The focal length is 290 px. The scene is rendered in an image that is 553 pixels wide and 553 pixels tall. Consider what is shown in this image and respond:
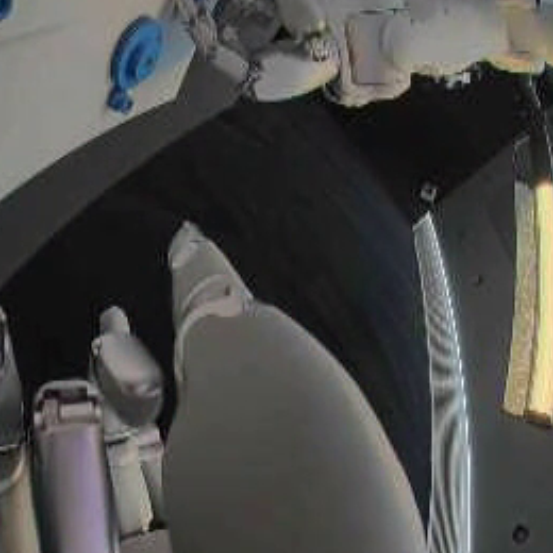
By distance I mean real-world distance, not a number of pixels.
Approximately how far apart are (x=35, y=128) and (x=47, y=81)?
0.03m

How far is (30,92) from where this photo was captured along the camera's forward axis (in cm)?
14.1

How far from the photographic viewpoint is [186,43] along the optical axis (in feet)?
1.05

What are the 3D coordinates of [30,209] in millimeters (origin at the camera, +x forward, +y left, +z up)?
(211, 231, 68)

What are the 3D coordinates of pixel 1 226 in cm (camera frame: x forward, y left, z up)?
(17.6, 23.5, 5.2)

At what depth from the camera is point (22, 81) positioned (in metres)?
0.13

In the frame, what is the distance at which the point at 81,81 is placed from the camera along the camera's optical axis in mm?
190

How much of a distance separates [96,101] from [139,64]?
0.05 m

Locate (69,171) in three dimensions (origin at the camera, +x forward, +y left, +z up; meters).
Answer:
(0.249, 0.211, 0.103)

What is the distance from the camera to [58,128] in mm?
194

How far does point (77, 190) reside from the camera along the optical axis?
28.7 cm

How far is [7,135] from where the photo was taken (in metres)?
0.14

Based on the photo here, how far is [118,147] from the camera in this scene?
1.090 feet

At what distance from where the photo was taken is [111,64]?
0.21 metres
